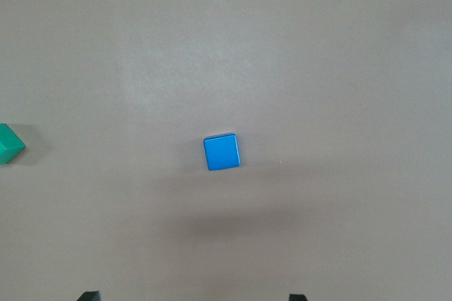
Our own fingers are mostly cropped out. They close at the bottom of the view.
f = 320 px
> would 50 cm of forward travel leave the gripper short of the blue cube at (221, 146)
No.
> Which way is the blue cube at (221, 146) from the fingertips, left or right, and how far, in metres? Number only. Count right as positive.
0.017
